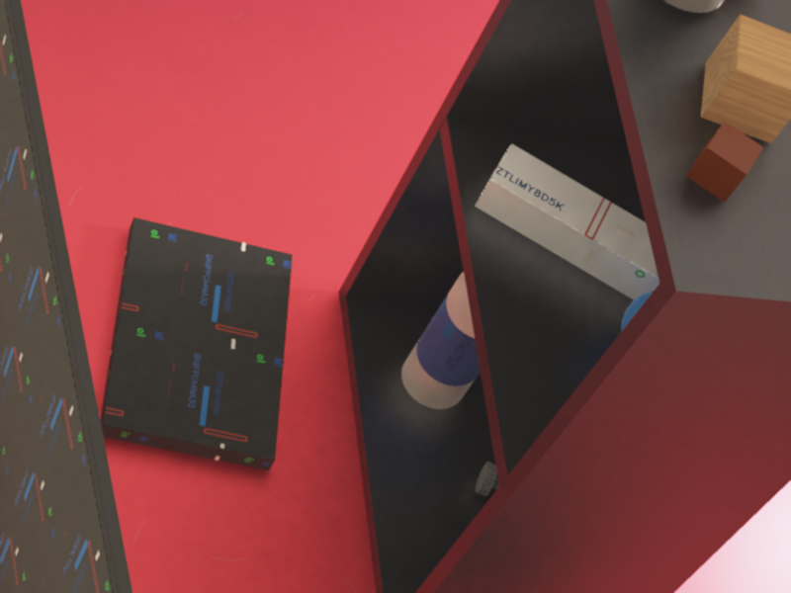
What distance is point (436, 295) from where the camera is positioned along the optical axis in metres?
1.722

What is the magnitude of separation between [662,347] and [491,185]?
0.303 meters

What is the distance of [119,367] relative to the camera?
158.1 centimetres

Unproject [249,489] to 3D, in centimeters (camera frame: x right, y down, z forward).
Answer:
(-12.2, 16.1, 158.1)

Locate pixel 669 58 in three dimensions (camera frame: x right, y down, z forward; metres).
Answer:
(0.178, -0.155, 1.230)

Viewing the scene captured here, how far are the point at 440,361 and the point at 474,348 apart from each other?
0.040 metres

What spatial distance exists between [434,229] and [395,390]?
0.148m

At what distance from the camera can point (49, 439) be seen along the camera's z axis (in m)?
1.113

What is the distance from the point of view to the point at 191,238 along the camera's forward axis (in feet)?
5.509

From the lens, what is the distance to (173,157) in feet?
5.739

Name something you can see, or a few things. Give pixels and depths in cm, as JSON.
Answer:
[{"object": "block", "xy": [749, 80], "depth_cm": 117.5}, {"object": "cube", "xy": [725, 161], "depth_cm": 115.2}]

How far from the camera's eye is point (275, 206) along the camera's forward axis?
1.757 metres

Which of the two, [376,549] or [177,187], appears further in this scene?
[177,187]

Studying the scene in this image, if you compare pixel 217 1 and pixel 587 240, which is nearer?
pixel 587 240

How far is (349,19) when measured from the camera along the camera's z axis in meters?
1.924

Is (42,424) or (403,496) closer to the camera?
(42,424)

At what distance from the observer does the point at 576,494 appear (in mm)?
1331
